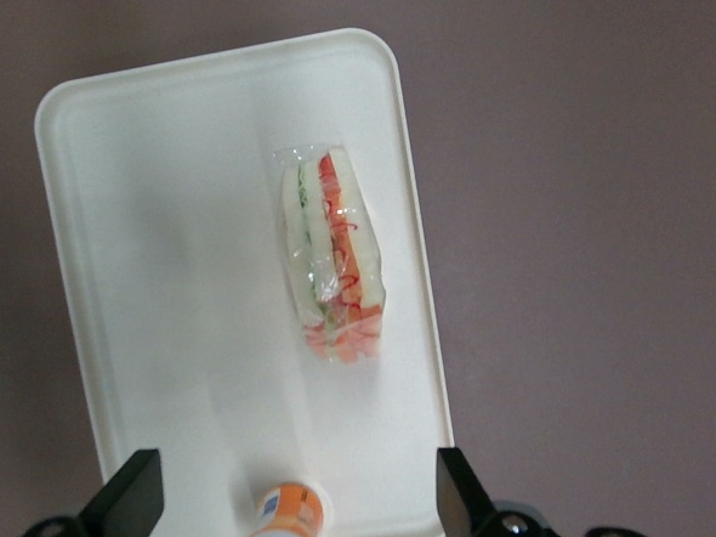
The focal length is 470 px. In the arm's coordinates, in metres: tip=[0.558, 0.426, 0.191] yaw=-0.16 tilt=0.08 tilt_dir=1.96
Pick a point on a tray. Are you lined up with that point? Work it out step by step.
Tray: pixel (171, 243)
Going straight down, the gripper lands at: (330, 351)
Error right in the image ≈ -0.118 m
Error up in the image ≈ 0.079 m
Image right, in the arm's axes = (cos(yaw), sin(yaw)) = (cos(-0.16), sin(-0.16)) = (0.987, -0.159)
Image up, in the arm's axes = (-sin(yaw), cos(yaw)) = (0.159, 0.987)
Move = error right × image right + error up × image up = -0.118 × (0.987, -0.159) + 0.079 × (0.159, 0.987) = (-0.104, 0.097) m
New position = tip + move = (0.558, 0.426) + (-0.104, 0.097) = (0.454, 0.523) m
Length of the move = √((-0.104)² + 0.097²) = 0.142 m
Lined up (within 0.02 m)? 0.142 ≥ 0.02, so no
